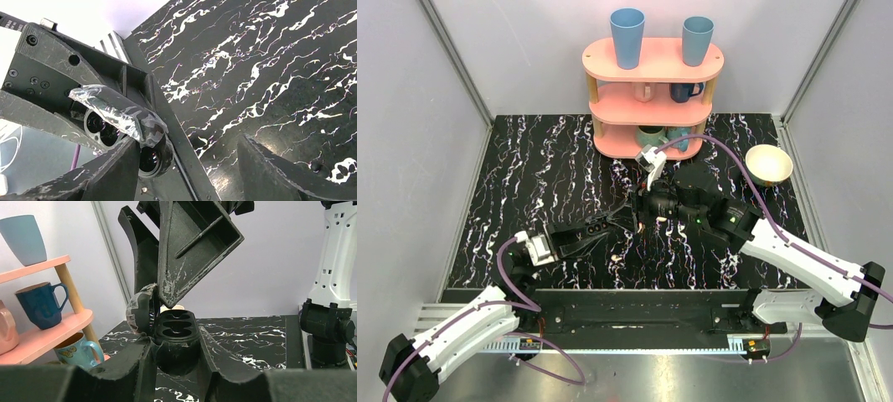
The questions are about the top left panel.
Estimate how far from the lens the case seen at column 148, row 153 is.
That's 15.3 cm.

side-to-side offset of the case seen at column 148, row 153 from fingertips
That's 2.2 cm to the left.

